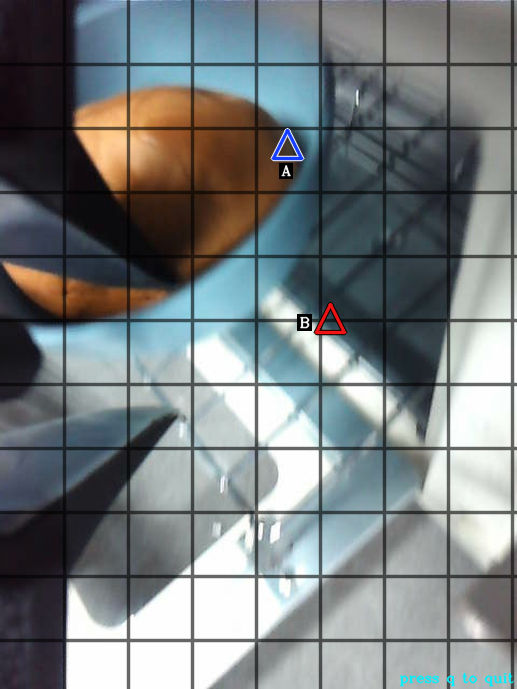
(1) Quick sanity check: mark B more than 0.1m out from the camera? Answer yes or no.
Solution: yes
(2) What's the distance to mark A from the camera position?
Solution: ~0.130m
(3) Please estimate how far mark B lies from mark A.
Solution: ~0.089m
